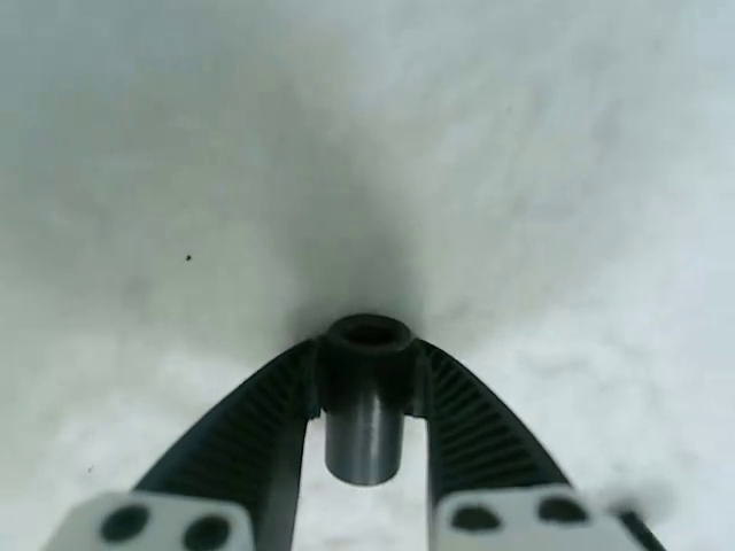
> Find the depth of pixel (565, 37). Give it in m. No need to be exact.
0.10 m.
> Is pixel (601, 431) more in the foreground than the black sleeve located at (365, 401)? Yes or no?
No.
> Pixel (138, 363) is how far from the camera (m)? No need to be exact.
0.11 m.
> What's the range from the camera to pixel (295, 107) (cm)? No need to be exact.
9 cm.
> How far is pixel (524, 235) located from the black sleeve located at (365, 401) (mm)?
47 mm.
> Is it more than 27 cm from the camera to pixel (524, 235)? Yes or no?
No.
